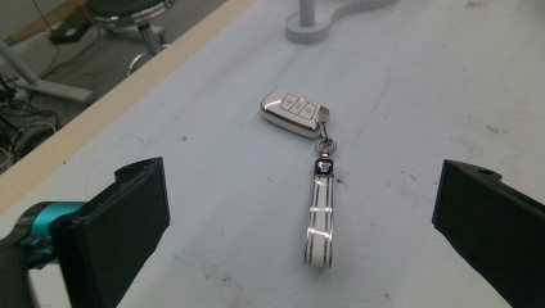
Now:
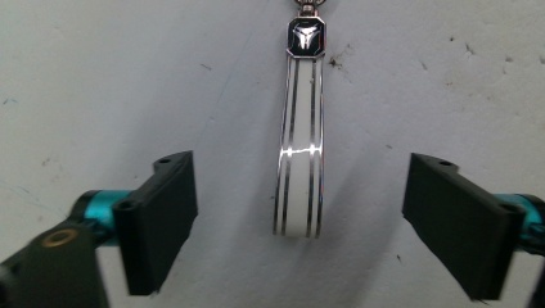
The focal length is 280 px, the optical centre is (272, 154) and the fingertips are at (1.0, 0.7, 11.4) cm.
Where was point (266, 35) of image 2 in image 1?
[303, 166]
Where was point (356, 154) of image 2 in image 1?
[354, 228]
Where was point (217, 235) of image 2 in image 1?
[267, 273]
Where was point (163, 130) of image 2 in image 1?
[243, 209]
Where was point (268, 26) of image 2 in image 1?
[304, 162]
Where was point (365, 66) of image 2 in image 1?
[356, 183]
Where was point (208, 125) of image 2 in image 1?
[268, 208]
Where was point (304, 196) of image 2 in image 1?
[322, 234]
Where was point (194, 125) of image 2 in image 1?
[261, 207]
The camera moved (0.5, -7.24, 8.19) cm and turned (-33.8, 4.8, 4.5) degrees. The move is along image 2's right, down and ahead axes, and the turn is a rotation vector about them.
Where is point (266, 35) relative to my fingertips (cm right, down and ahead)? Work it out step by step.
In image 1: (303, 166)
Lens distortion: small
Without the rotation = (303, 166) rotated by (33.8, -4.8, -4.5) degrees = (276, -18)
Shift in y = -18 - 35 = -53 px
Pixels from centre = -18 - 154 = -172 px
Depth = (focal length * move down - pixels from centre * move ahead) / shift = (280 * (-7.24) - (-172) * 8.19) / (-53) = (-2027.2 - (-1408.68)) / (-53) = -618.52 / (-53) = 11.7 cm
Right of the camera = (x - centre x) * depth / focal length = (266 - 272) * 11.7 / 280 = -0.3 cm
Down from the camera = (y - centre y) * depth / focal length = (35 - 154) * 11.7 / 280 = -5.0 cm
Offset = (right, down, depth) - fingertips = (-0.3, -5.0, 11.7) - (1.0, 0.7, 11.4) = (-1.3, -5.7, 0.3) cm
Between the fingers? no
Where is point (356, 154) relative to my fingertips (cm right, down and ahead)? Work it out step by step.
In image 1: (354, 228)
Lens distortion: small
Without the rotation = (354, 228) rotated by (33.8, -4.8, -4.5) degrees = (329, 52)
Shift in y = 52 - 154 = -102 px
Pixels from centre = 52 - 154 = -102 px
Depth = (focal length * move down - pixels from centre * move ahead) / shift = (280 * (-7.24) - (-102) * 8.19) / (-102) = (-2027.2 - (-835.38)) / (-102) = -1191.82 / (-102) = 11.7 cm
Right of the camera = (x - centre x) * depth / focal length = (356 - 272) * 11.7 / 280 = 3.5 cm
Down from the camera = (y - centre y) * depth / focal length = (154 - 154) * 11.7 / 280 = 0.0 cm
Offset = (right, down, depth) - fingertips = (3.5, 0.0, 11.7) - (1.0, 0.7, 11.4) = (2.5, -0.7, 0.3) cm
Between the fingers? maybe
